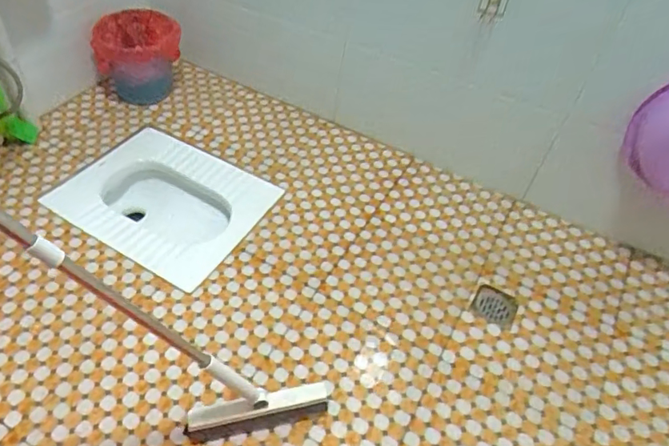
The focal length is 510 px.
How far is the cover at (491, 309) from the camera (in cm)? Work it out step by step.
Edge pixels: (473, 296), (515, 317)
Actual size ≈ 11.0 cm
Size in pixels = √((515 − 473)² + (317 − 296)²) = 47 px
Depth = focal length × actual size ÷ size in pixels = 510 × 11.0 ÷ 47 = 119.4 cm
